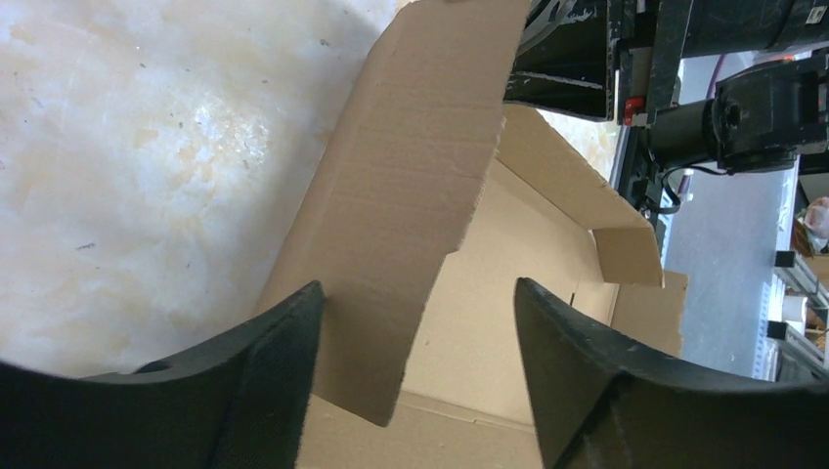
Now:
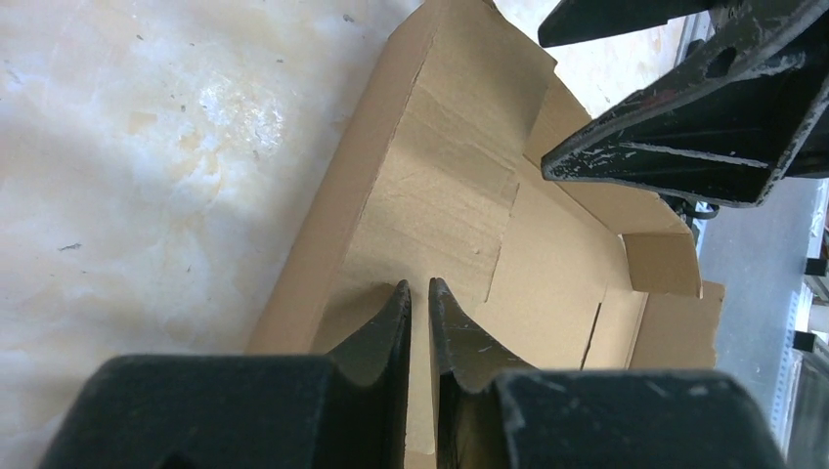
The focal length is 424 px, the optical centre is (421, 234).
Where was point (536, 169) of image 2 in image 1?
[507, 170]
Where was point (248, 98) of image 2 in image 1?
[237, 114]
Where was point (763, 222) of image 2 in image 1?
[730, 217]
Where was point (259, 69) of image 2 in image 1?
[247, 89]
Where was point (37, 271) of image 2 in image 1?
[58, 267]
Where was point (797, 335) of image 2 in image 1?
[770, 325]
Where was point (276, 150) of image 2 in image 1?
[263, 160]
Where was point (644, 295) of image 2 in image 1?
[615, 286]
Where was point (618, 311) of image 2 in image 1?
[591, 301]
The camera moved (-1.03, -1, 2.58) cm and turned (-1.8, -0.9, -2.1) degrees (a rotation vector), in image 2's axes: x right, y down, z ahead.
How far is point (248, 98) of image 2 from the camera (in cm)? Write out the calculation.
In image 1: (237, 114)
Lens distortion: small
Corrected for the turn = (237, 114) rotated by (1.8, 0.9, 2.1) degrees = (248, 94)
Disparity in y = 94 - 98 = -4 px, too small to triangulate
Depth by eye ≈ 18.7 cm
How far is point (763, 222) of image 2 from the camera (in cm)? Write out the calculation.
In image 1: (730, 217)
Lens distortion: small
Corrected for the turn = (730, 217) rotated by (1.8, 0.9, 2.1) degrees = (741, 215)
Disparity in x = 741 - 763 = -22 px
Pixels from centre = 741 - 421 = 320 px
Depth = (focal length × move right - pixels from centre × move ahead) / disparity = (424 × (-1.03) - 320 × 2.58) / (-22) = (-436.72 - 825.6) / (-22) = -1262.32 / (-22) = 57.4 cm
